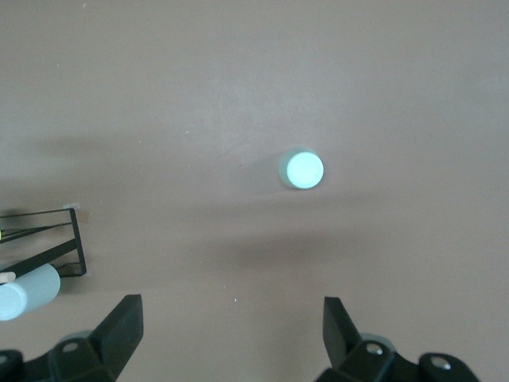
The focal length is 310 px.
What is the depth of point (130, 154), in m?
0.56
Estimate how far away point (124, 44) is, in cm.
53.2
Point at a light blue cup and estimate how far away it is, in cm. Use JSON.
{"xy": [24, 294], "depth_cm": 43.7}
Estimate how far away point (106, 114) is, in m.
0.55
